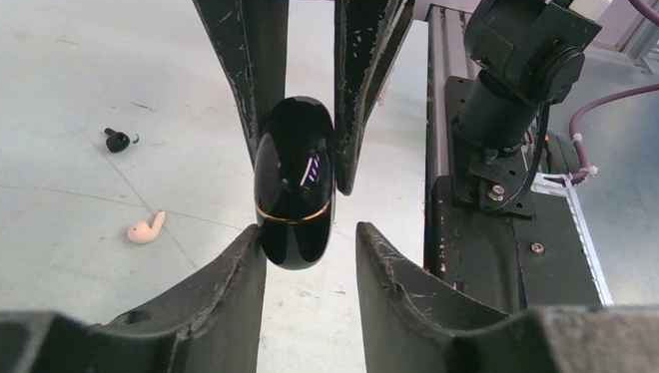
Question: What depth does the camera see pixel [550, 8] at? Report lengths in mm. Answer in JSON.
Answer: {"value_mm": 298}

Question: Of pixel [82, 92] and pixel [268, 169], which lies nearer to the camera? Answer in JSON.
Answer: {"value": "pixel [268, 169]"}

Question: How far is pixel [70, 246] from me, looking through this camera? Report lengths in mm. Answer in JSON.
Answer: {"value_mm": 282}

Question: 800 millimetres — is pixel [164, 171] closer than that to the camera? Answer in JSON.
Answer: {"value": true}

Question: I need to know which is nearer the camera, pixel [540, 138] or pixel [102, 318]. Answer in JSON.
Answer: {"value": "pixel [102, 318]"}

